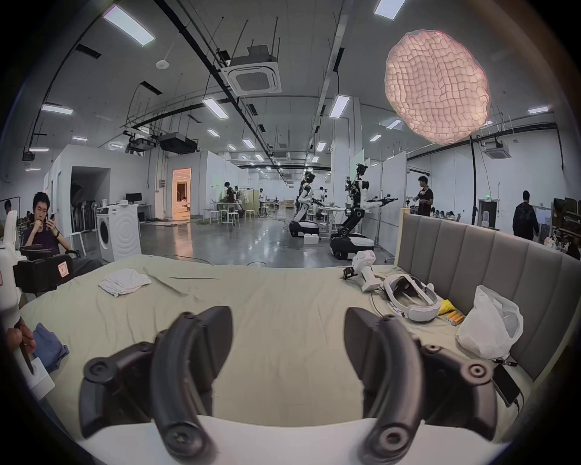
Which is nearer to us in this shot, the surface at (x=244, y=244) or the surface at (x=182, y=262)?

Measured from the camera, the closer of the surface at (x=244, y=244) and the surface at (x=182, y=262) is the surface at (x=182, y=262).

please estimate depth for the surface at (x=351, y=217)

From the viewpoint of this photo, the surface at (x=351, y=217) is 259 centimetres away.

How far back from the surface at (x=389, y=179) is the surface at (x=145, y=164) along the optical axis?

The front-to-back separation from the surface at (x=389, y=179) back to the surface at (x=145, y=164) is 242 centimetres.

